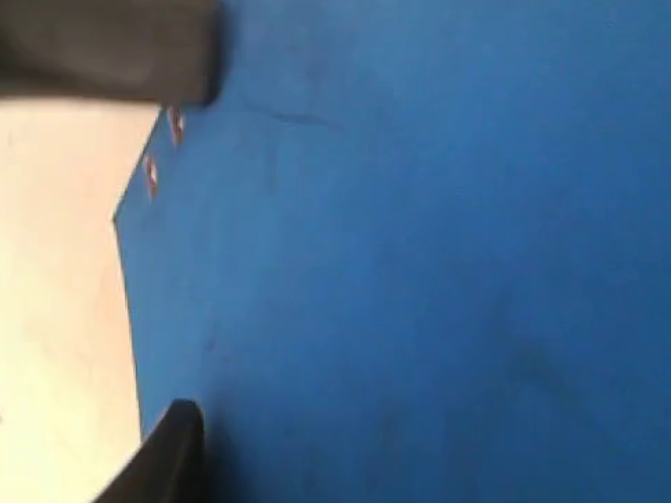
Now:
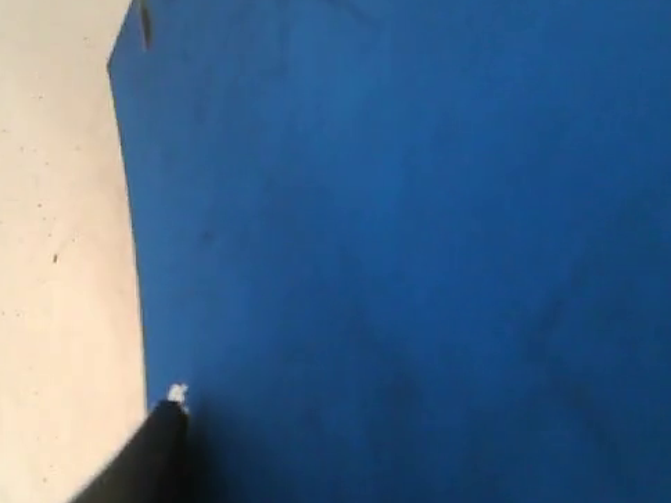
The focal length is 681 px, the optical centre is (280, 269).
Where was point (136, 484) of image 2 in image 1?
on the gripper
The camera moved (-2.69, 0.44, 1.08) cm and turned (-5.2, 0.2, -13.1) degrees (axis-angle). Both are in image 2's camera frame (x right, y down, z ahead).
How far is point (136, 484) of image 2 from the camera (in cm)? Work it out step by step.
Same point in image 1: it moves with the camera, so can't triangulate
Depth by eye ≈ 8.7 cm
